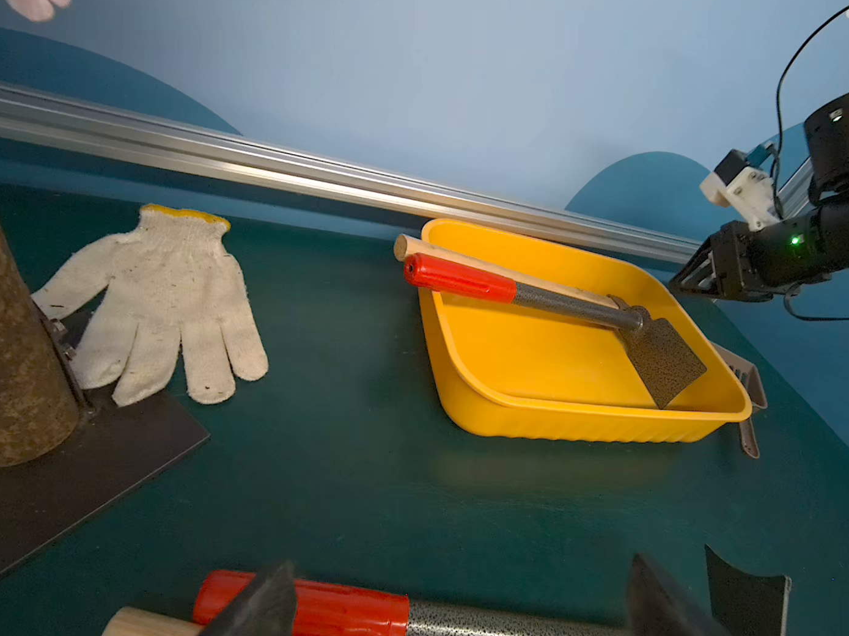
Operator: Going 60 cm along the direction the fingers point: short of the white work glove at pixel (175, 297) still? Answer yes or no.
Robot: no
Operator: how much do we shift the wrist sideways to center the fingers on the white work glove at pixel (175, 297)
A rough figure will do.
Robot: 23 cm to the left
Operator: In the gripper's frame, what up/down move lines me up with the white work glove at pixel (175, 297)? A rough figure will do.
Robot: 4 cm down
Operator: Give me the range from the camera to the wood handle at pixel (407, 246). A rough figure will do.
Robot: 34 cm
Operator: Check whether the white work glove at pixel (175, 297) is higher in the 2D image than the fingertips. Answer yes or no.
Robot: yes
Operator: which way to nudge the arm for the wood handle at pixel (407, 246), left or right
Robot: left
